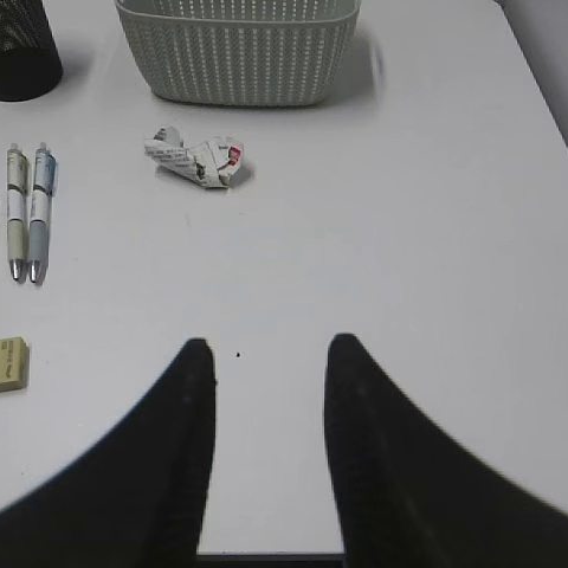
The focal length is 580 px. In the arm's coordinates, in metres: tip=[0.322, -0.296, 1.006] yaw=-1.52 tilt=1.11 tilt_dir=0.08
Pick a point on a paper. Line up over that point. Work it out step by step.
Paper: at (199, 159)
Going straight down, the gripper lands: below the image
Offset right in the image ≈ -0.060 m
Offset up in the image ≈ 0.282 m
Image right, in the arm's axes = (cos(yaw), sin(yaw)) = (cos(-1.52), sin(-1.52)) = (0.051, -0.999)
Image up, in the arm's axes = (-sin(yaw), cos(yaw)) = (0.999, 0.051)
Move = offset right · image right + offset up · image up = -0.060 · (0.051, -0.999) + 0.282 · (0.999, 0.051) = (0.279, 0.074) m
Goal = tip + move = (0.322, -0.296) + (0.279, 0.074) = (0.601, -0.222) m
Length of the move = √(0.279² + 0.074²) = 0.289 m
Lined up before the move (within 0.02 m)? 0.289 ≥ 0.02, so no
